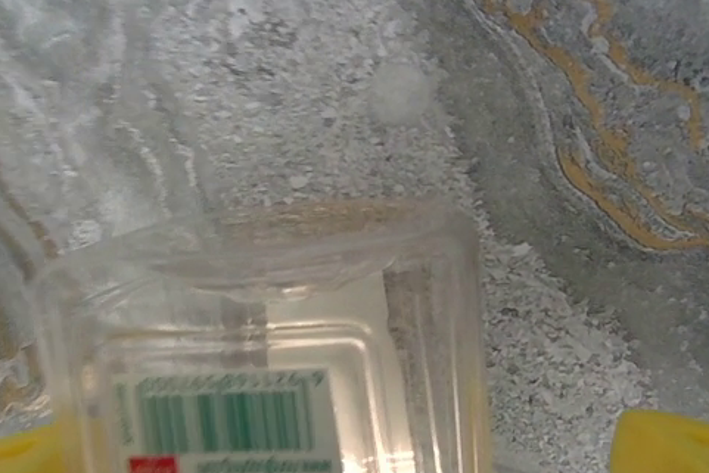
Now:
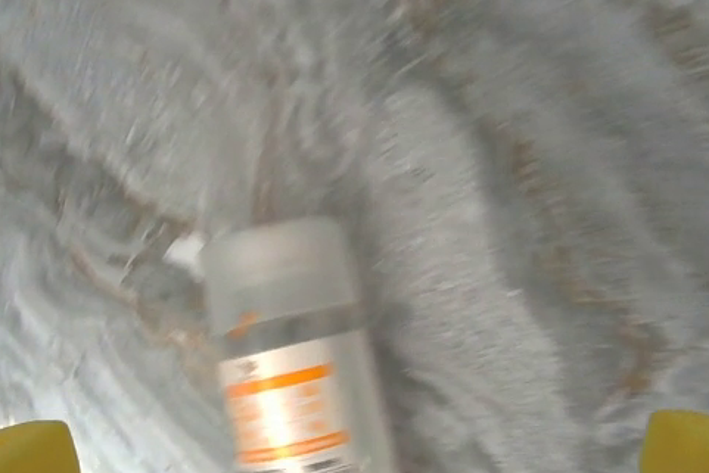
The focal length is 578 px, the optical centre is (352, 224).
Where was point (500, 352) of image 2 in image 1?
[509, 374]
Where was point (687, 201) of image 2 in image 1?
out of view
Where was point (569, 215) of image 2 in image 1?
[623, 55]
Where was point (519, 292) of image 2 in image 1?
[532, 247]
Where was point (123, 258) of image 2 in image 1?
out of view
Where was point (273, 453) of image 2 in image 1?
out of view
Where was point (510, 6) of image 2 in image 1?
out of view
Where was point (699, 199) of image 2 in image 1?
out of view
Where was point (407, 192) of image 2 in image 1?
[256, 78]
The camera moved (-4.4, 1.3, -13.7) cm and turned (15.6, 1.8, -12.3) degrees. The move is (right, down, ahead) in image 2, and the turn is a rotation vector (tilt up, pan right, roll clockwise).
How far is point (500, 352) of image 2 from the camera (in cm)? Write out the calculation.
In image 1: (509, 374)
Lens distortion: small
Corrected for the turn = (509, 374) rotated by (-15.6, -1.8, 12.3) degrees = (450, 590)
Shift in y = 590 - 352 = 238 px
Pixels from centre = 590 - 224 = 366 px
Depth = (focal length · move down - pixels from centre · move ahead) / shift = (578 · 1.3 - 366 · (-13.7)) / 238 = (751.4 - (-5014.2)) / 238 = 5765.6 / 238 = 24.2 cm
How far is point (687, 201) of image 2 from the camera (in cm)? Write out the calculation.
In image 1: out of view, so can't triangulate
Depth by eye ≈ 24.7 cm
